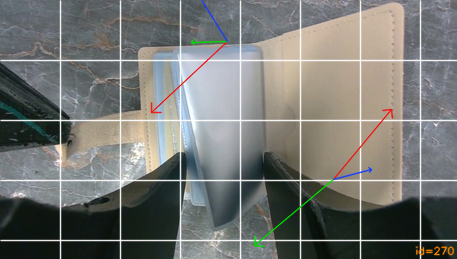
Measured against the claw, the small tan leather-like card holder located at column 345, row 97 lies right.
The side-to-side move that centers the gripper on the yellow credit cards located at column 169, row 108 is 3.8 cm to the left.
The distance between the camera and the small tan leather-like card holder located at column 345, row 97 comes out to 14.6 cm.
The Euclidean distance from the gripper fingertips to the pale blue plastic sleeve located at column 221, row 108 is 3.4 cm.
